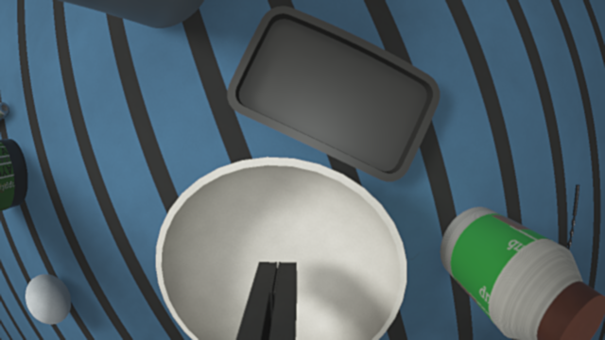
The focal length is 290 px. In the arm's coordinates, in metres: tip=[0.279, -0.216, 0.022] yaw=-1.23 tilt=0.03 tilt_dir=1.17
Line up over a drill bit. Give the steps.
Drill bit: at (574, 214)
Spot straight below the gripper: (281, 263)
Error right in the image ~ 0.214 m
Error up in the image ~ 0.020 m
Image right, in the arm's axes = (cos(yaw), sin(yaw)) = (cos(-1.23), sin(-1.23)) = (0.334, -0.942)
Image up, in the arm's axes = (-sin(yaw), cos(yaw)) = (0.942, 0.334)
Move = error right * image right + error up * image up = 0.214 * (0.334, -0.942) + 0.020 * (0.942, 0.334) = (0.090, -0.195) m
New position = tip + move = (0.279, -0.216) + (0.090, -0.195) = (0.369, -0.411) m
Distance to move = sqrt(0.090**2 + (-0.195)**2) = 0.215 m
Lined up to begin with (within 0.02 m)? 0.215 >= 0.02, so no
